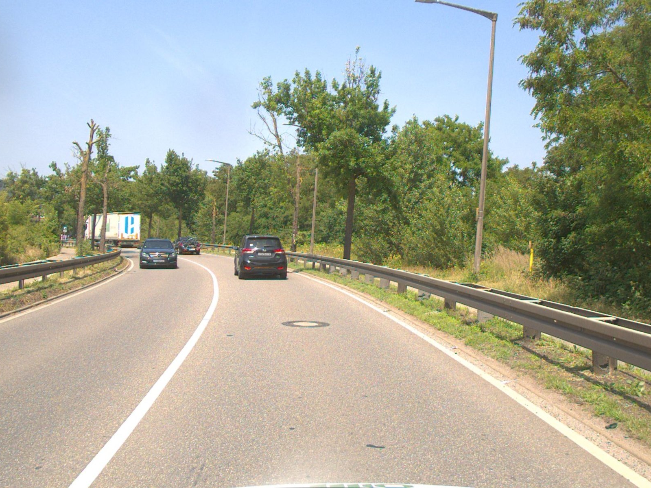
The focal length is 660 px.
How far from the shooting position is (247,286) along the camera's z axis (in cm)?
2030

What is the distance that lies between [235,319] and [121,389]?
18.3ft

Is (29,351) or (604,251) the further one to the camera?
(604,251)

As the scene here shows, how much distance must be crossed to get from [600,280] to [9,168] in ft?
172

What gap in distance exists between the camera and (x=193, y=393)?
6.47 meters

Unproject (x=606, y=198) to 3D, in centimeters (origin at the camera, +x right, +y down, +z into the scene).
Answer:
(601, -93, 1406)

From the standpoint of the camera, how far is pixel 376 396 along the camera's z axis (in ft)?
21.2

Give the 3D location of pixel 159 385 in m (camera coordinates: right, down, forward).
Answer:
(-1.71, 1.40, 6.79)

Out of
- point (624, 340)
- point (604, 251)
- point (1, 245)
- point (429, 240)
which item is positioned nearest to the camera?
point (624, 340)

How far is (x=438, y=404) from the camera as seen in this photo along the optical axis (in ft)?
20.3

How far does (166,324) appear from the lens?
11442mm

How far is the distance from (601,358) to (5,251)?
1019 inches

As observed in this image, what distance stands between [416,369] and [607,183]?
7413 millimetres

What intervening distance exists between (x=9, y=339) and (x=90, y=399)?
4458mm

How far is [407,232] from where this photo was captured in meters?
34.9

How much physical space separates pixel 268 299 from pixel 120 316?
4.38 m

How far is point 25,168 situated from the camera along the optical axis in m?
55.3

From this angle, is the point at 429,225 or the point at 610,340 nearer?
the point at 610,340

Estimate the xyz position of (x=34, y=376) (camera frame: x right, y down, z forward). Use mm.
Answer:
(-3237, 1403, 7323)

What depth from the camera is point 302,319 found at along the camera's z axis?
1212cm

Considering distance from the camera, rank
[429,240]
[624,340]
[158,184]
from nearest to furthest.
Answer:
[624,340]
[429,240]
[158,184]

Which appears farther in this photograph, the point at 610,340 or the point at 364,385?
the point at 364,385

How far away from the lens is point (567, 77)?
11.2m
